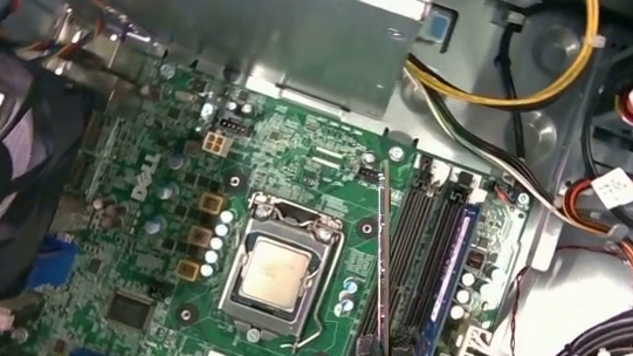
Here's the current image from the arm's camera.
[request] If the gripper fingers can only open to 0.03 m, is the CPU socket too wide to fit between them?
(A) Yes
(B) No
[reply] (A)
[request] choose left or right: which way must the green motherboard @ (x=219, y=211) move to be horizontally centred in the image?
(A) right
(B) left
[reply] (A)
